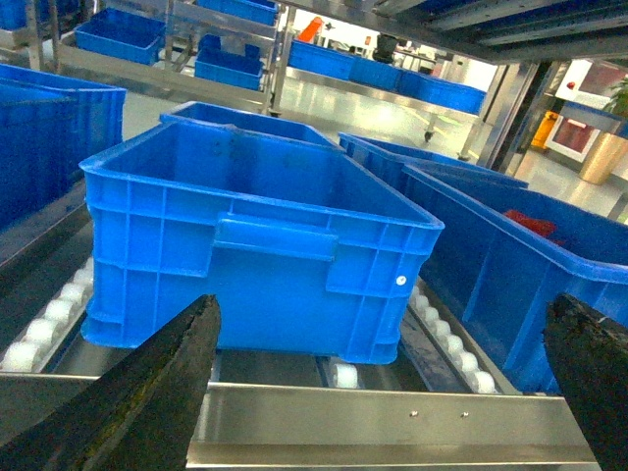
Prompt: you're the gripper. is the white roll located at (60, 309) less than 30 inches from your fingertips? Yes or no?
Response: yes

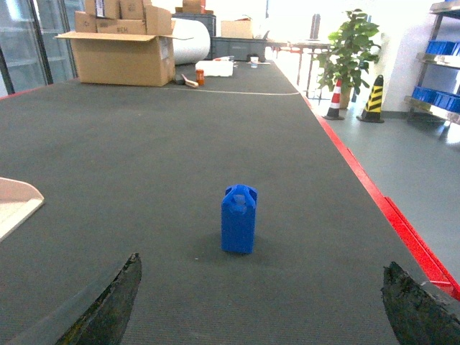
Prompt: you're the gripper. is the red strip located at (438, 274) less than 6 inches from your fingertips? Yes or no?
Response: no

